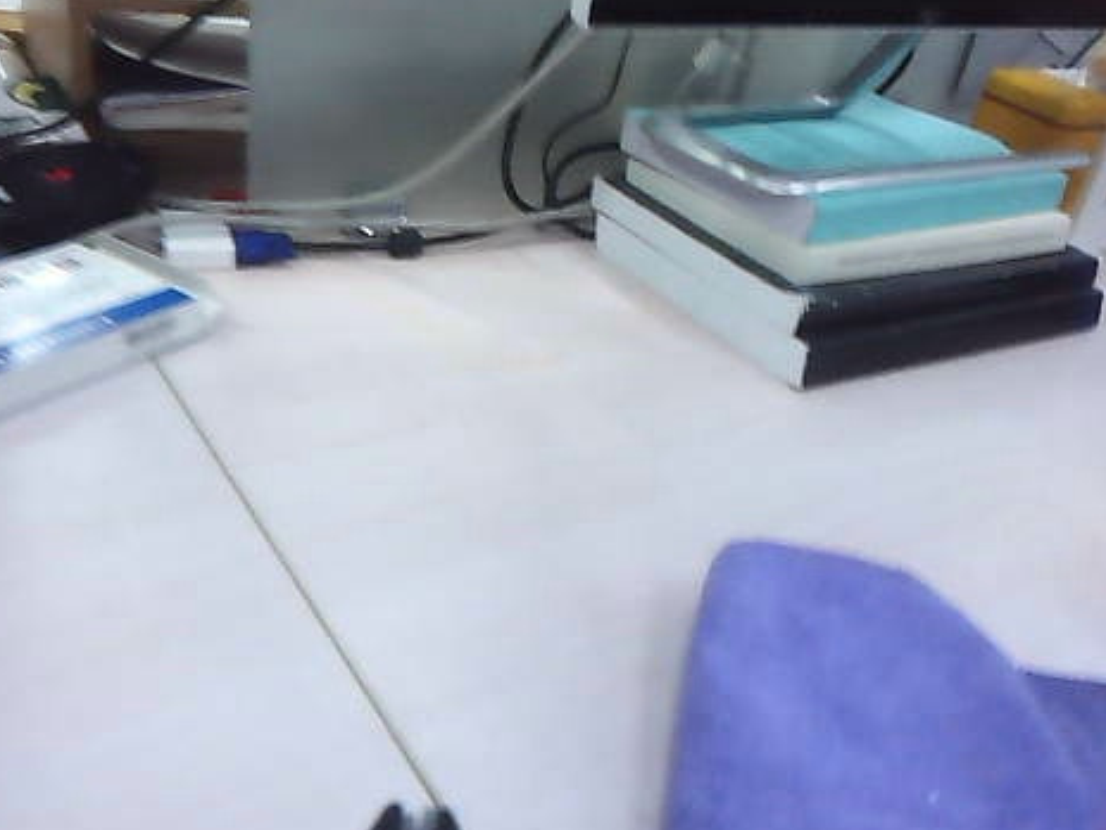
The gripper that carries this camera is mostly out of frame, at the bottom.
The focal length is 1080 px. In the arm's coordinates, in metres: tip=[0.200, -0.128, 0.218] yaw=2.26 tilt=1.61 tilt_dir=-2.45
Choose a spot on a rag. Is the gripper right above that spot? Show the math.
Rag: at (883, 771)
Where the gripper would land: below the image
Gap right in the image ≈ 0.140 m
Gap up in the image ≈ 0.193 m
Image right, in the arm's axes = (cos(yaw), sin(yaw)) = (cos(2.26), sin(2.26)) = (-0.636, 0.772)
Image up, in the arm's axes = (-sin(yaw), cos(yaw)) = (-0.772, -0.636)
Move = gap right × image right + gap up × image up = 0.140 × (-0.636, 0.772) + 0.193 × (-0.772, -0.636) = (-0.238, -0.015) m
Goal = tip + move = (0.200, -0.128) + (-0.238, -0.015) = (-0.038, -0.143) m
Distance to move = √((-0.238)² + (-0.015)²) = 0.238 m
Lined up (within 0.02 m)? 0.238 ≥ 0.02, so no
